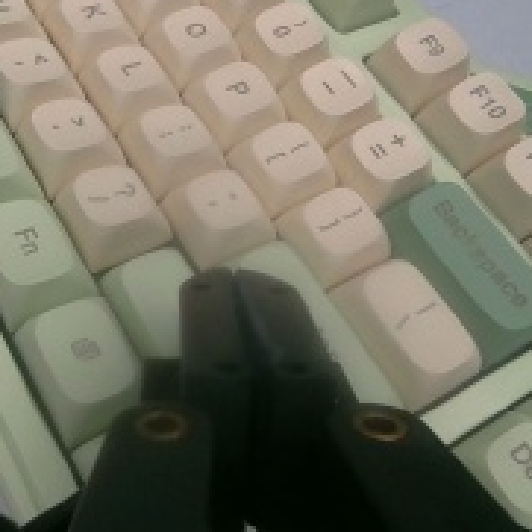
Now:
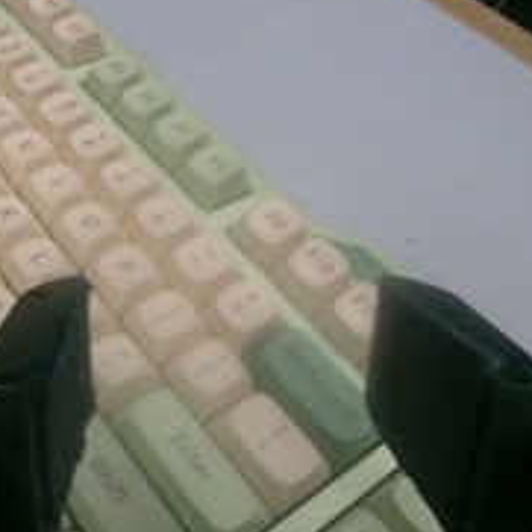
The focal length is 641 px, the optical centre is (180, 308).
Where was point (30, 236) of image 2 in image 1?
[120, 42]
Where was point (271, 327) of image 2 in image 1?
[420, 179]
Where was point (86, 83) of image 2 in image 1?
out of view
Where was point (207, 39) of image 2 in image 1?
out of view
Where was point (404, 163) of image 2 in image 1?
out of view
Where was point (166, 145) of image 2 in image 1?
out of view
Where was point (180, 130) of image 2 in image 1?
out of view
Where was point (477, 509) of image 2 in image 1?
on the gripper
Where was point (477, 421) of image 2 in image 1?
on the gripper
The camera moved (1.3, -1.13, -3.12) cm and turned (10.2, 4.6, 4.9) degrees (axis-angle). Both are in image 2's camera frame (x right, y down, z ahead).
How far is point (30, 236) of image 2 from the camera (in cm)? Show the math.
Match in image 1: (120, 42)
Lens distortion: small
With the camera's turn undone = (120, 42) rotated by (-10.2, -4.6, -4.9) degrees = (55, 173)
Parallax in y = 173 - 236 = -63 px
Pixels from centre = 173 - 308 = -135 px
Depth = (focal length * move down - pixels from centre * move ahead) / parallax = (641 * (-1.13) - (-135) * (-3.12)) / (-63) = (-724.33 - 421.2) / (-63) = -1145.53 / (-63) = 18.2 cm
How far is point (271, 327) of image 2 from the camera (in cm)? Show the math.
Match in image 1: (420, 179)
Lens distortion: small
With the camera's turn undone = (420, 179) rotated by (-10.2, -4.6, -4.9) degrees = (352, 280)
Parallax in x = 352 - 271 = 81 px
Pixels from centre = 352 - 180 = 172 px
Depth = (focal length * move right - pixels from centre * move ahead) / parallax = (641 * 1.3 - 172 * (-3.12)) / 81 = (833.3 - (-536.64)) / 81 = 1369.94 / 81 = 16.9 cm
